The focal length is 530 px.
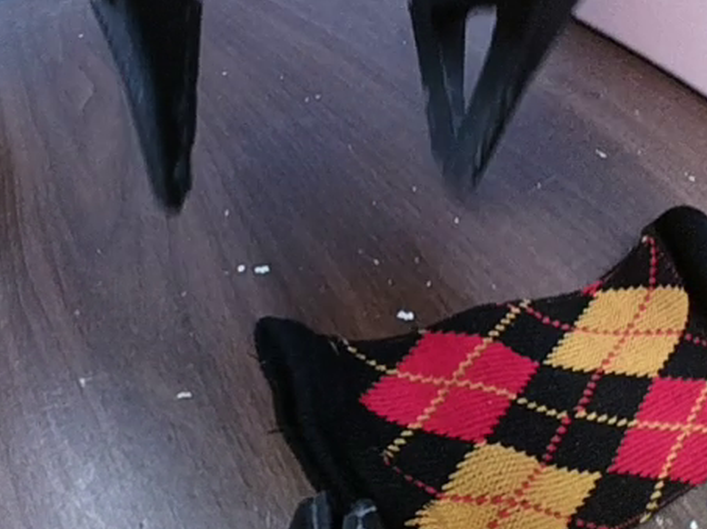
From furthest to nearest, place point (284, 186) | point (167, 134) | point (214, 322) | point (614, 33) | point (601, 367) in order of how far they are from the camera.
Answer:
point (614, 33) → point (284, 186) → point (214, 322) → point (601, 367) → point (167, 134)

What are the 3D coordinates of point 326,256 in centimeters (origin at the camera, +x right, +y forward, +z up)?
(-0.9, 18.1, 0.3)

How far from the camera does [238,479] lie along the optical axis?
0.13m

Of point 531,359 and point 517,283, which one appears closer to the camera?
point 531,359

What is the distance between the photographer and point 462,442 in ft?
0.42

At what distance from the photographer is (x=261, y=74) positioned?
26.5cm

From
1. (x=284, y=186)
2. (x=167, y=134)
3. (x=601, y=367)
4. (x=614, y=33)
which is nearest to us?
(x=167, y=134)

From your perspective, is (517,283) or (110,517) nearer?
(110,517)

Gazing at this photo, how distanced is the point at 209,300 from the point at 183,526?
7.4 cm

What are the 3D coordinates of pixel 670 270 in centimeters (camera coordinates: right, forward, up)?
(11.2, 16.4, -0.3)

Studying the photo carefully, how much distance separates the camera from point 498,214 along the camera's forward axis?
19.6 centimetres

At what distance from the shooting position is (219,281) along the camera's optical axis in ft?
0.57

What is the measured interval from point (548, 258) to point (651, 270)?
3.8 cm

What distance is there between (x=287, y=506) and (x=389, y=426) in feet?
0.11

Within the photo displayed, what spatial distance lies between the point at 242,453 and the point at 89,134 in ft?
0.59

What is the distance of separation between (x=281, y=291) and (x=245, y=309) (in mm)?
13

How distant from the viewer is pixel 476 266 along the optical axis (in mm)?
178

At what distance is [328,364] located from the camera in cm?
15.0

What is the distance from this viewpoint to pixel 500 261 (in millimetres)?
180

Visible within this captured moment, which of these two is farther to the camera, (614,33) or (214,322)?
(614,33)

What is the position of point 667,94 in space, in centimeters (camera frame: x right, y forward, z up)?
(18.8, 26.6, 9.8)

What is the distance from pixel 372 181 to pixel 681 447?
146 millimetres

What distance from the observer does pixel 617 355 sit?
14.4cm
